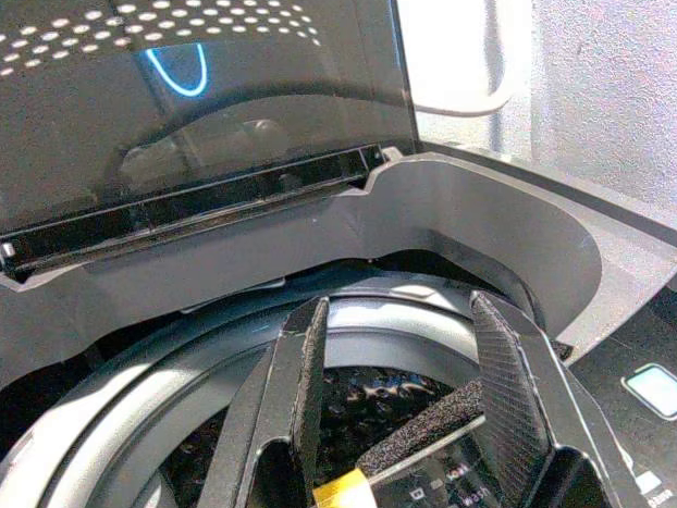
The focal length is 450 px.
Question: Tell me which of the spot at pixel (x=480, y=144) and the spot at pixel (x=304, y=16) sits nearer to the lens.
Answer: the spot at pixel (x=304, y=16)

Question: Tell me which of the spot at pixel (x=358, y=474) and the spot at pixel (x=286, y=101) sits nearer to the lens.
Answer: the spot at pixel (x=358, y=474)

Question: Tell me which of the spot at pixel (x=268, y=231) and the spot at pixel (x=229, y=342) sits nearer to the lens.
Answer: the spot at pixel (x=268, y=231)

Question: If you stretched a string from the spot at pixel (x=304, y=16) straight to the spot at pixel (x=480, y=144), how long would it be?
Answer: approx. 39.2cm

Question: I want to know how far the spot at pixel (x=358, y=474) is from the spot at pixel (x=229, y=342).
Answer: approx. 35.1cm

